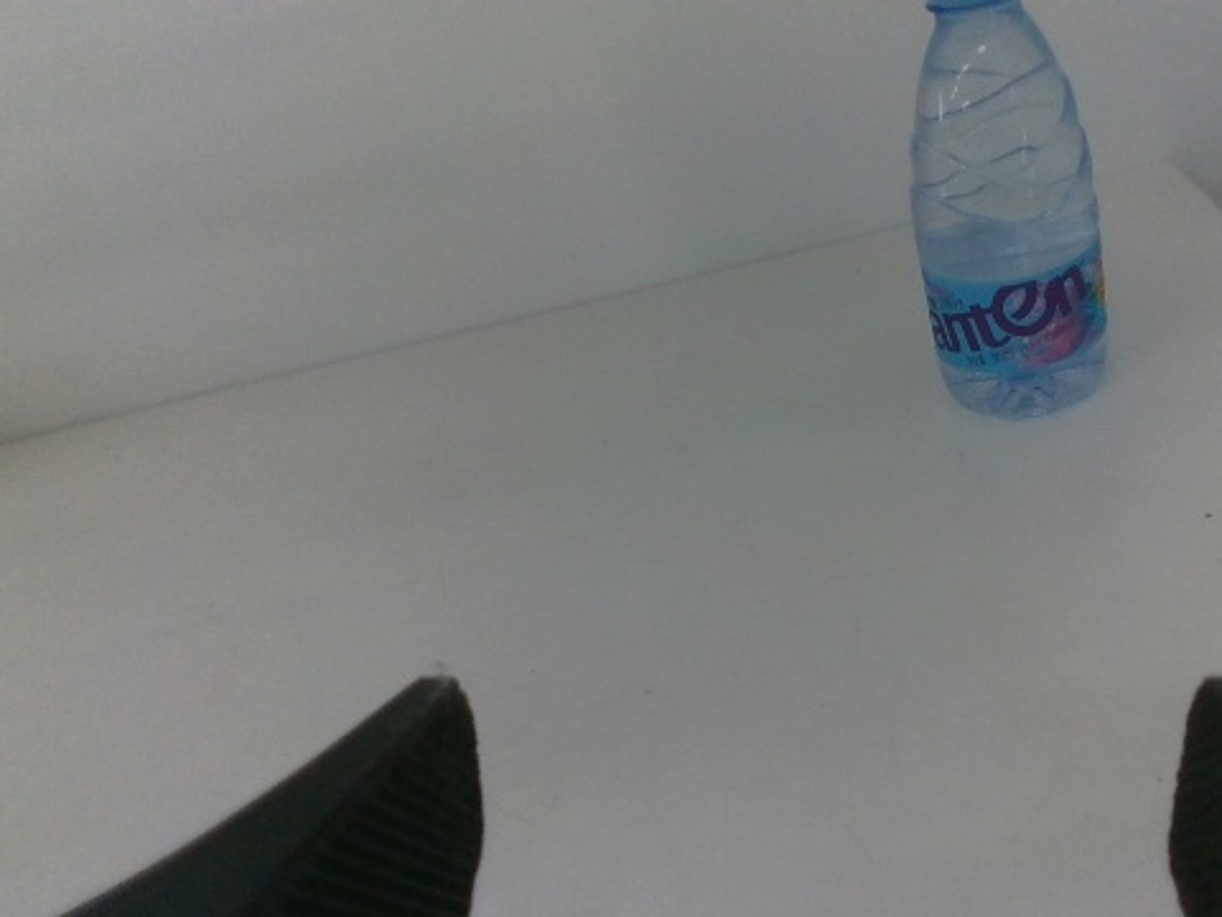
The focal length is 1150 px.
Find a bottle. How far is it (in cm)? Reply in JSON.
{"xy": [1006, 212], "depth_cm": 39.5}
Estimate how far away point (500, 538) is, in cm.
45.2
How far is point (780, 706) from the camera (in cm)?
34.0
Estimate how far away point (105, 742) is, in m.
0.398
